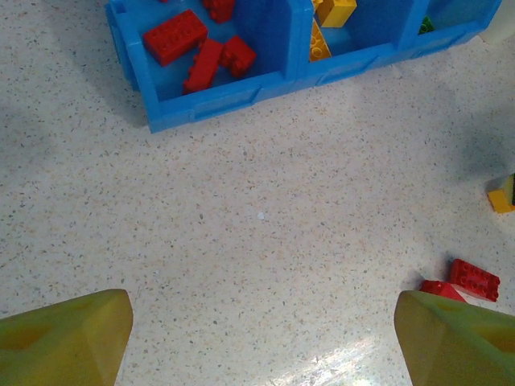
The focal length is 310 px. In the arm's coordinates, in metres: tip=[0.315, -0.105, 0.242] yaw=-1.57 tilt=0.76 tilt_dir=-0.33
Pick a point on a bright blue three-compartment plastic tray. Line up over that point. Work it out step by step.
Bright blue three-compartment plastic tray: pixel (217, 102)
Where the gripper would land: (195, 281)
Error right in the picture ≈ 0.009 m
Error up in the picture ≈ 0.170 m
Picture right, in the arm's axes = (cos(yaw), sin(yaw)) = (cos(-1.57), sin(-1.57)) = (0.001, -1.000)
Picture up, in the arm's axes = (-sin(yaw), cos(yaw)) = (1.000, 0.001)
Move = error right × picture right + error up × picture up = 0.009 × (0.001, -1.000) + 0.170 × (1.000, 0.001) = (0.170, -0.009) m
New position = tip + move = (0.315, -0.105) + (0.170, -0.009) = (0.485, -0.114) m
Length of the move = √(0.170² + (-0.009)²) = 0.170 m
Lined up to begin with (within 0.02 m)? 0.170 ≥ 0.02, so no
